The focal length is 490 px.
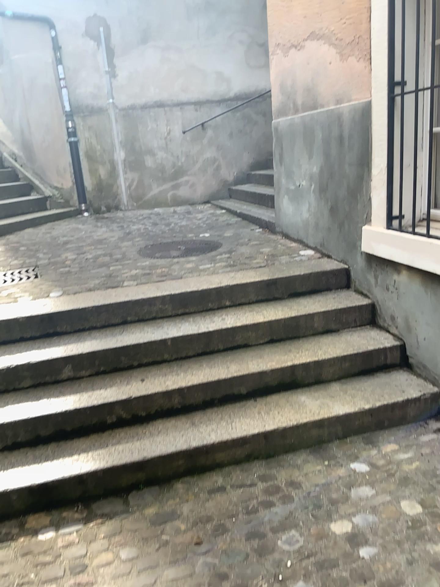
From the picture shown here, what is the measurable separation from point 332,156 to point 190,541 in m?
2.49

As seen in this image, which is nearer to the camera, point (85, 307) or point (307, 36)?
point (85, 307)

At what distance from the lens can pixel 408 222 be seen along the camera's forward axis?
9.07 feet

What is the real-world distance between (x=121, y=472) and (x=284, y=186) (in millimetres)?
2746

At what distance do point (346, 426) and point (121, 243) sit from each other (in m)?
2.66

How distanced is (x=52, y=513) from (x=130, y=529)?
0.37 metres

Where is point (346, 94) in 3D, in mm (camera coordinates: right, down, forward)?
(780, -1184, 3008)

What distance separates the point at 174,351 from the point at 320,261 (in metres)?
1.25

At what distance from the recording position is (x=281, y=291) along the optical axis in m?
3.13

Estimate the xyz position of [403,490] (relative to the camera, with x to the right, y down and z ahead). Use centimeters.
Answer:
(76, 84, 203)

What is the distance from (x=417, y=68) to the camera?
258 cm

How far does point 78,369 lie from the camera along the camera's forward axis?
2.65 meters

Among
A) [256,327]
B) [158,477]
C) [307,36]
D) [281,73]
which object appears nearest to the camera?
[158,477]

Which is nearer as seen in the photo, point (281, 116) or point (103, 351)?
point (103, 351)

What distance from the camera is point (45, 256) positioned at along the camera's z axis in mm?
4117

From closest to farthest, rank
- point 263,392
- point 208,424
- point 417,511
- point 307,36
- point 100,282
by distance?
1. point 417,511
2. point 208,424
3. point 263,392
4. point 100,282
5. point 307,36

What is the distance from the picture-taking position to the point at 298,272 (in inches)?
126

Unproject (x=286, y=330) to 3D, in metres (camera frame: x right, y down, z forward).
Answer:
(0.40, 0.26, 2.91)

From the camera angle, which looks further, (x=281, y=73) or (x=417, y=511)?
(x=281, y=73)

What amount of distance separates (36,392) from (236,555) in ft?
4.31

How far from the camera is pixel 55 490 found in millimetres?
2133

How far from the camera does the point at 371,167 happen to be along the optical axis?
2812 mm

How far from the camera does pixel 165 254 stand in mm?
3746
